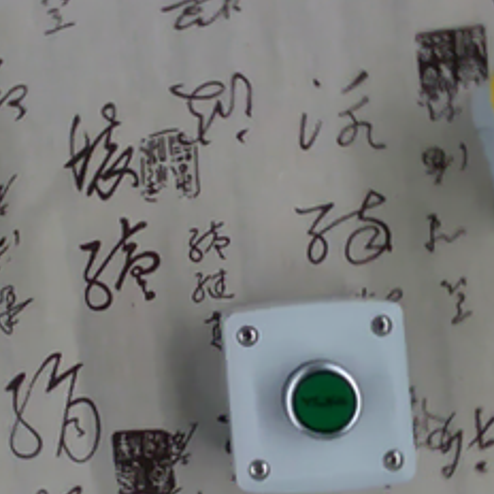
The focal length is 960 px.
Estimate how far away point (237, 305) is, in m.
0.443
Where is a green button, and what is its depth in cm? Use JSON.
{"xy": [324, 397], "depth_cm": 36.1}
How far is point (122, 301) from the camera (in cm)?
44.3
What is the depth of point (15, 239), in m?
0.444
